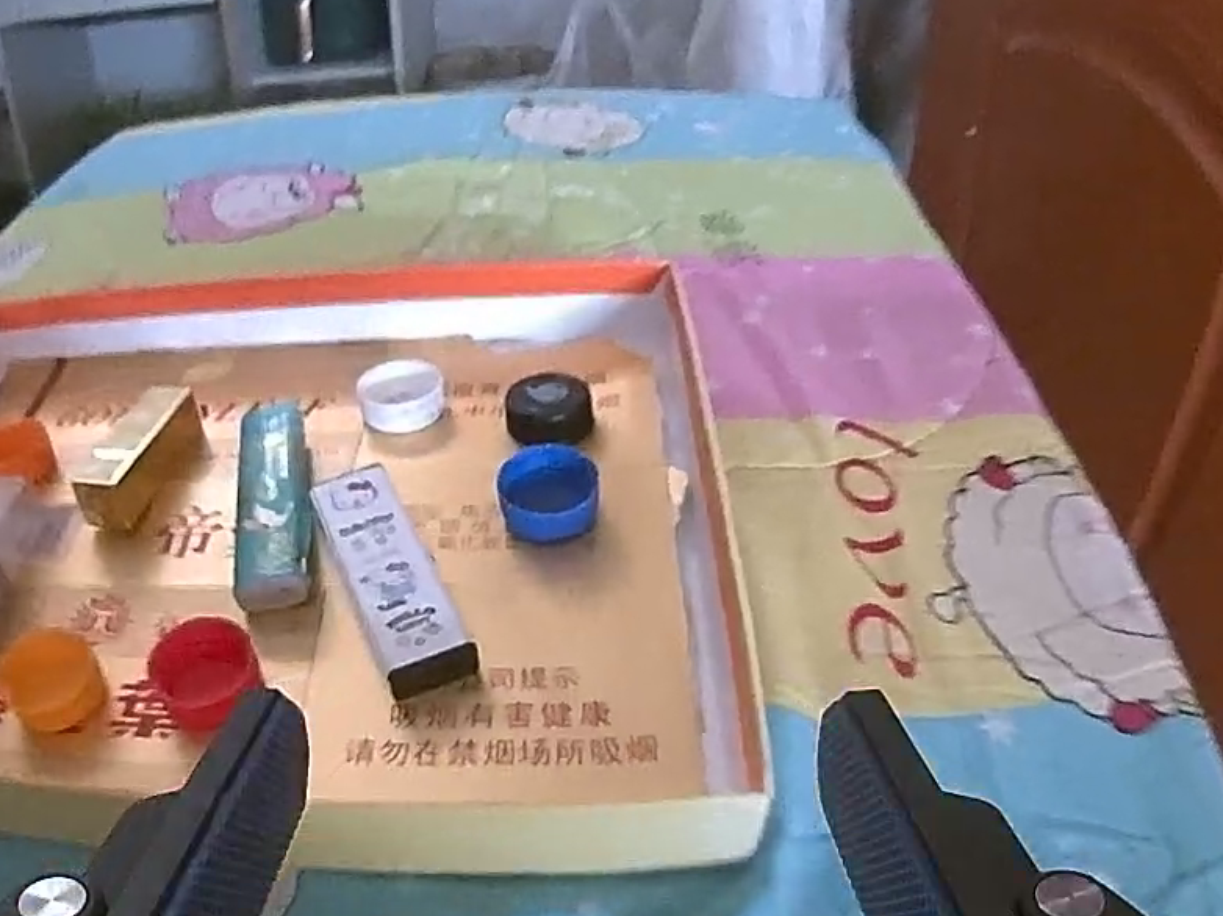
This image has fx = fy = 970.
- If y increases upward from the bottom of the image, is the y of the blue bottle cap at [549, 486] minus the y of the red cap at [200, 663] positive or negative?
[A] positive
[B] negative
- A
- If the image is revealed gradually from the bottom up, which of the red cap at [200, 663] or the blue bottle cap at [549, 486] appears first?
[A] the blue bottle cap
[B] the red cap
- B
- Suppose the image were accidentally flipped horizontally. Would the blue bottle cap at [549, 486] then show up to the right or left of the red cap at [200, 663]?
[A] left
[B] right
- A
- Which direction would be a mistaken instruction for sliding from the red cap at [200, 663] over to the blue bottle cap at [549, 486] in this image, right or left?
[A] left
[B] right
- A
